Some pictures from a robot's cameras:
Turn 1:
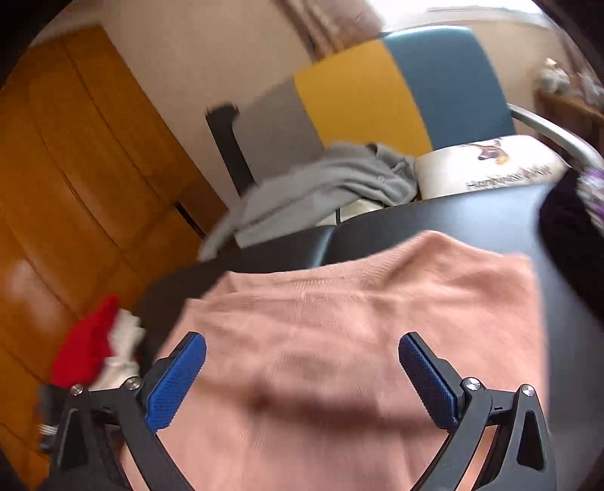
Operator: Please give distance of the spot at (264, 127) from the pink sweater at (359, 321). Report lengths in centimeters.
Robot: Around 93.2 cm
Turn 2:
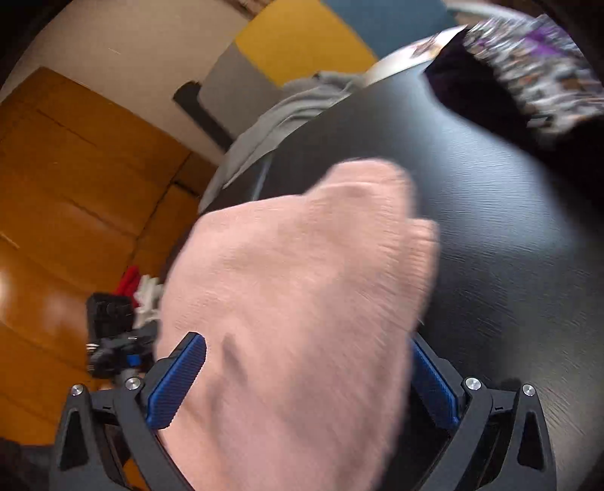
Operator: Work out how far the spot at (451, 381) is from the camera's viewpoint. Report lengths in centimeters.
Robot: Around 6.9 cm
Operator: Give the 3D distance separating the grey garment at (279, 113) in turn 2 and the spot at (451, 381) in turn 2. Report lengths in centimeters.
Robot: Around 82.1 cm
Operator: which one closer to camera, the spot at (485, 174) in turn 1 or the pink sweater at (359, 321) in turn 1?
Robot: The pink sweater at (359, 321) in turn 1
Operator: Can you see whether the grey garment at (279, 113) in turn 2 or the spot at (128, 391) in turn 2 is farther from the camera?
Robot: The grey garment at (279, 113) in turn 2
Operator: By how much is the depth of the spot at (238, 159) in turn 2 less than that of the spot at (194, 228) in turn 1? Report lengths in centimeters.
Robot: 54.8 cm
